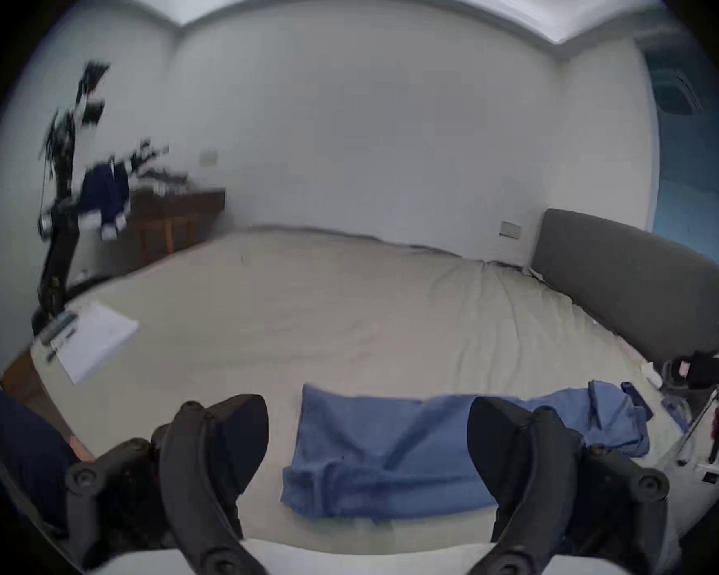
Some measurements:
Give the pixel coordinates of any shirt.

(381, 455)

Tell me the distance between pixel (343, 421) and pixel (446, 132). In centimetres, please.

Approx. 156.1 centimeters

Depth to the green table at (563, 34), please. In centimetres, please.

Not visible

